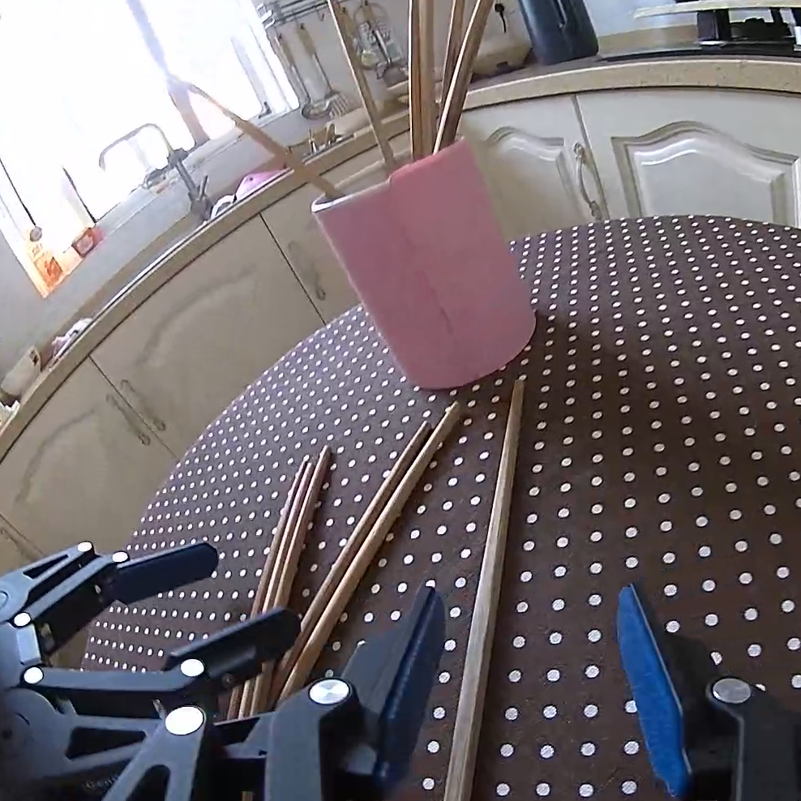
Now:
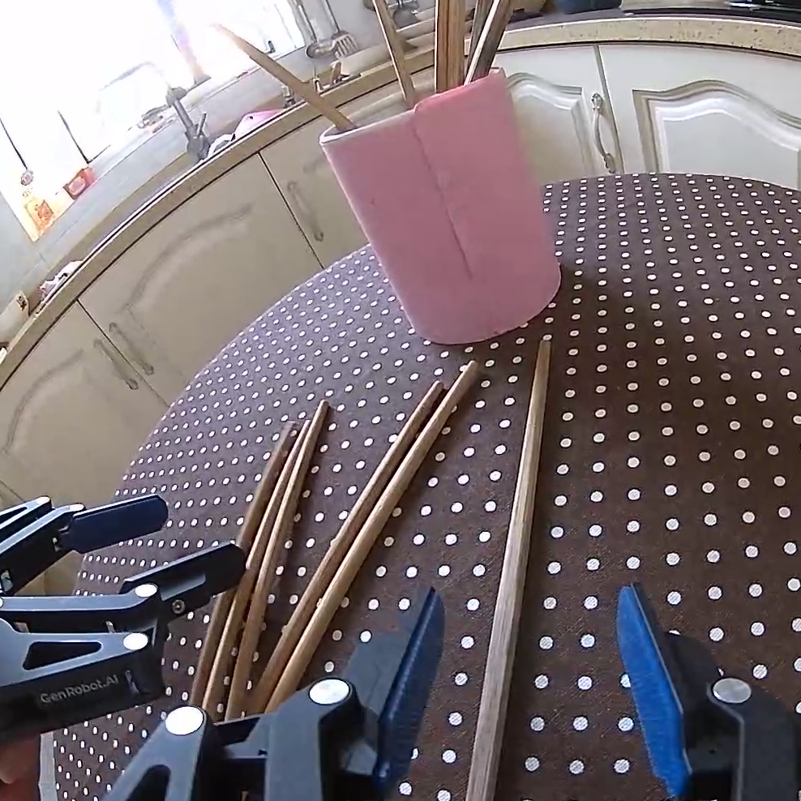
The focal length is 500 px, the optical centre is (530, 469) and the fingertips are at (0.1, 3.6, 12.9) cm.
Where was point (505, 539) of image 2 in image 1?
[482, 554]
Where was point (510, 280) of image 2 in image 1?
[485, 329]
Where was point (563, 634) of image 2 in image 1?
[534, 632]
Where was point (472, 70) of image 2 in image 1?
[439, 139]
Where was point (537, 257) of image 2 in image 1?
[510, 307]
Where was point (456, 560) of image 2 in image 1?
[441, 575]
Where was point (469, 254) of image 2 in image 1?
[447, 309]
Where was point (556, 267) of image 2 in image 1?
[531, 313]
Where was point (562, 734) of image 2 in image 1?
[536, 725]
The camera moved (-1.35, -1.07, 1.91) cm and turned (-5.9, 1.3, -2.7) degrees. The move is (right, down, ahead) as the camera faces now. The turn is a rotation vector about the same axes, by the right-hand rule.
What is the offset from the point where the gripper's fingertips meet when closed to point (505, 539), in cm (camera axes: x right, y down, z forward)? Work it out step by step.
Match in image 1: (482, 554)
Lens distortion: small
With the camera's turn undone = (482, 554) rotated by (5.9, -1.3, 2.7) degrees = (468, 499)
Parallax in y = 499 − 539 = -40 px
Pixels from centre = 499 − 469 = 30 px
Depth = (focal length × move down − pixels from centre × move ahead) ÷ parallax = (500 × (-1.07) − 30 × 1.91) ÷ (-40) = (-535 − 57.3) ÷ (-40) = -592.3 ÷ (-40) = 14.8 cm
Right of the camera = (x − centre x) × depth ÷ focal length = (505 − 530) × 14.8 ÷ 500 = -0.7 cm
Down from the camera = (y − centre y) × depth ÷ focal length = (539 − 469) × 14.8 ÷ 500 = 2.1 cm
From the fingertips = (right, down, depth) − fingertips = (-0.7, 2.1, 14.8) − (0.1, 3.6, 12.9) = (-0.8, -1.5, 1.9) cm
If I closed now, would that point be between the fingertips? no
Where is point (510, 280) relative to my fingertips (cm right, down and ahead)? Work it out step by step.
Match in image 1: (485, 329)
Lens distortion: small
With the camera's turn undone = (485, 329) rotated by (5.9, -1.3, 2.7) degrees = (480, 269)
Parallax in x = 480 − 510 = -30 px
Pixels from centre = 480 − 530 = -50 px
Depth = (focal length × move right − pixels from centre × move ahead) ÷ parallax = (500 × (-1.35) − (-50) × 1.91) ÷ (-30) = (-675 − (-95.5)) ÷ (-30) = -579.5 ÷ (-30) = 19.3 cm
Right of the camera ≈ -0.8 cm
Down from the camera ≈ -7.7 cm
From the fingertips = (right, down, depth) − fingertips = (-0.8, -7.7, 19.3) − (0.1, 3.6, 12.9) = (-0.9, -11.3, 6.4) cm
If I closed now, would that point be between the fingertips? no
